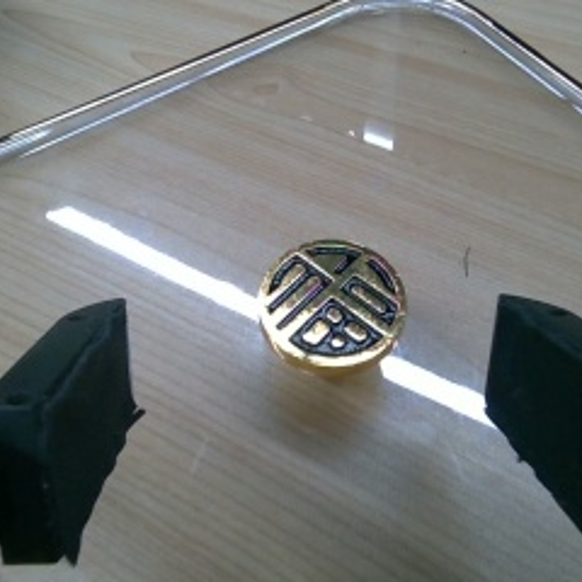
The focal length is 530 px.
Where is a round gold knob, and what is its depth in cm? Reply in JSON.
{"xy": [333, 294], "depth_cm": 11.9}
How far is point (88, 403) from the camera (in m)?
0.08
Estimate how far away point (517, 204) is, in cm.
16.4
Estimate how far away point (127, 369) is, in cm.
9.3
